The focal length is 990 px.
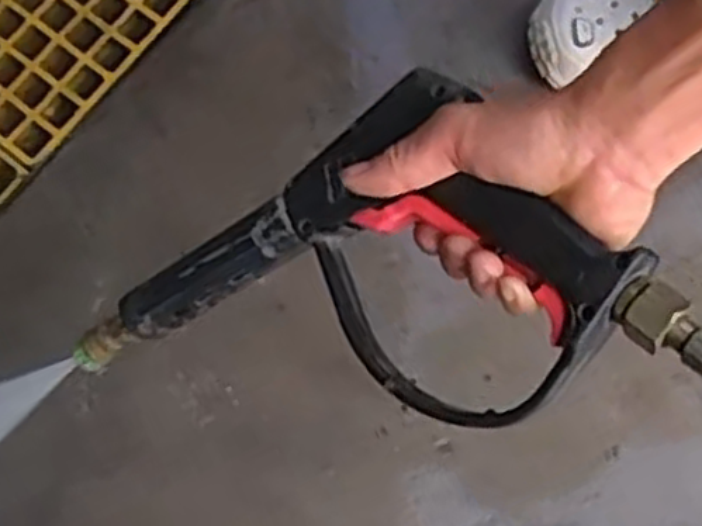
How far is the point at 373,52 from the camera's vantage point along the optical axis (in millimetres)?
949

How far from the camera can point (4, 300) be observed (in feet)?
3.004

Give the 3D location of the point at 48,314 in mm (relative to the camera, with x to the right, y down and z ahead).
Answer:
(-277, 47, 918)

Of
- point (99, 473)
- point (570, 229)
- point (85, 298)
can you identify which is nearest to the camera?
point (570, 229)

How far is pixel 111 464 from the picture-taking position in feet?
2.728

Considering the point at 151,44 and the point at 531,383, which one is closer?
the point at 531,383

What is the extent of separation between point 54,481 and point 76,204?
0.258 metres

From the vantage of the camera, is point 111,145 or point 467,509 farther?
point 111,145

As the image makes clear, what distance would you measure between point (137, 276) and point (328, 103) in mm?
242

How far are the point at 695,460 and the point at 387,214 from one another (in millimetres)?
495

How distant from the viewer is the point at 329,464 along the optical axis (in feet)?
2.789

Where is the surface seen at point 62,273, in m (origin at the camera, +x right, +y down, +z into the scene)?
(-0.266, 0.010, 0.923)

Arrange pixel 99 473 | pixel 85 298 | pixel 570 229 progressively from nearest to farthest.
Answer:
pixel 570 229, pixel 99 473, pixel 85 298

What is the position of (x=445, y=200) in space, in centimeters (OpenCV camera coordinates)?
(4.6, -3.0, 47.8)

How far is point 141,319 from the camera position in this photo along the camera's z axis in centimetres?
57.3

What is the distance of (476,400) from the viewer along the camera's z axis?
86.8cm

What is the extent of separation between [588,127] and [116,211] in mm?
596

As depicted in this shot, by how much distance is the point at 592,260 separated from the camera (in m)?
0.432

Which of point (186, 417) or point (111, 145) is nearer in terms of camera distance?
point (186, 417)

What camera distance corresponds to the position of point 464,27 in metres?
0.953

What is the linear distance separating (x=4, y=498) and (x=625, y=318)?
58.1 cm

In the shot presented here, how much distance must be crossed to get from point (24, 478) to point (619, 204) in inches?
22.75

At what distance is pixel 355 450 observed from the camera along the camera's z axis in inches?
33.45
